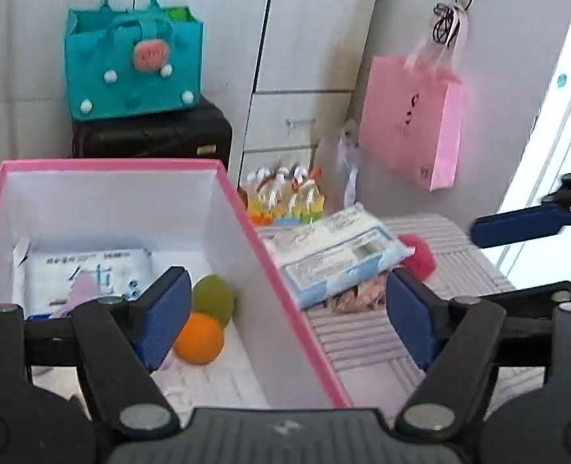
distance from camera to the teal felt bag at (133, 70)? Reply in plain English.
Maybe 918 mm.

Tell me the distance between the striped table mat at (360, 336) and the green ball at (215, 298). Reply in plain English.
Roughly 148 mm.

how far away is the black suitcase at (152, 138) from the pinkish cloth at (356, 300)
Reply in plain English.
About 678 mm.

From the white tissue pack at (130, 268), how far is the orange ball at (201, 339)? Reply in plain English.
Approximately 111 mm.

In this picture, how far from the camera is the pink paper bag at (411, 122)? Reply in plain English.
It's 1128 mm away.

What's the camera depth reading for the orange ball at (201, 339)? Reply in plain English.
It's roughly 372 mm from the lens.

